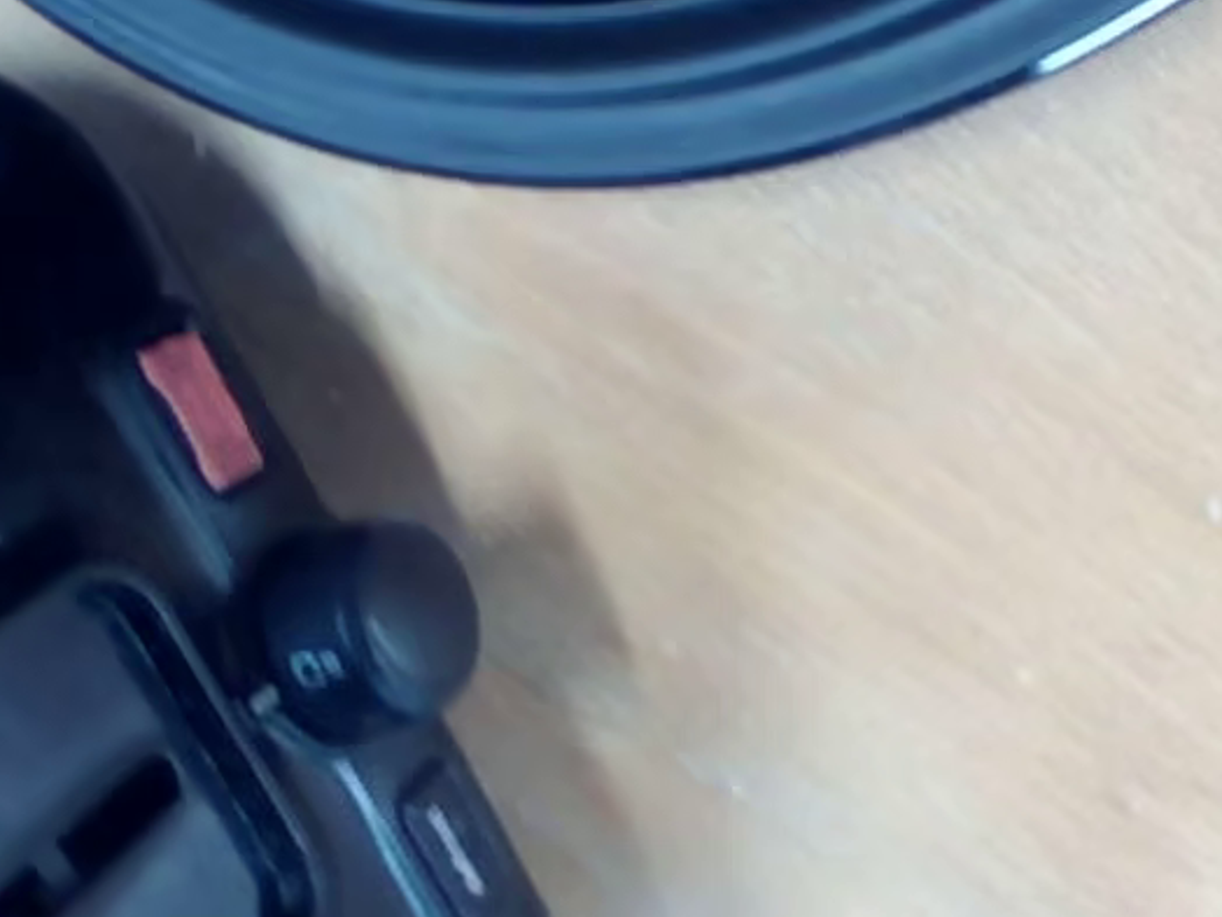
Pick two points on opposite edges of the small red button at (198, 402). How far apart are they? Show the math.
True size ≈ 2.7 cm
Edge pixels: (161, 339), (245, 482)
Apparent size = √((245 - 161)² + (482 - 339)²) = 166 px
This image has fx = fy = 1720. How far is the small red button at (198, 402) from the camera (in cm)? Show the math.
Distance = focal length · true size / apparent size = 1720 · 2.7 / 166 = 28.0 cm
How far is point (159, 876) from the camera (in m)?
0.26
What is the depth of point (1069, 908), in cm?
31.9
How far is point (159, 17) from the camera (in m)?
0.29
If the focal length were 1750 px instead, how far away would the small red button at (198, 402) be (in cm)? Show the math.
Distance = focal length · true size / apparent size = 1750 · 2.7 / 166 = 28.5 cm
